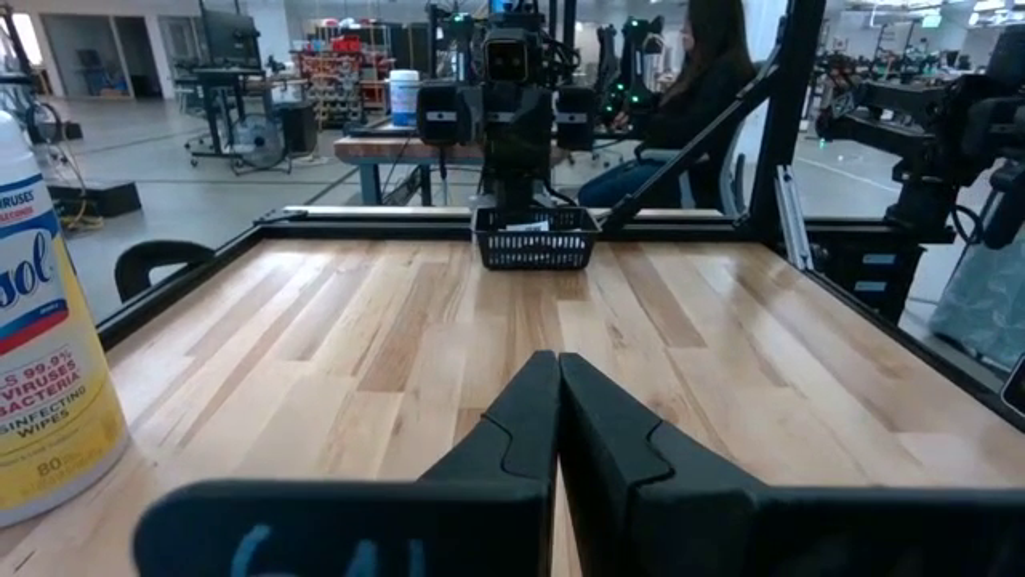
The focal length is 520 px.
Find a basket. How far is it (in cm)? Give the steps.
Location: (529, 249)
Opposite edges: (476, 239), (595, 237)
Apparent size = sqrt((595 - 476)^2 + (239 - 237)^2) = 119 px
True size: about 15.4 cm
Depth = focal length * true size / apparent size = 520 * 15.4 / 119 = 67.3 cm
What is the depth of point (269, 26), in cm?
449.2
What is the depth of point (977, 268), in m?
2.416
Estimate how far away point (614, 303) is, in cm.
58.6
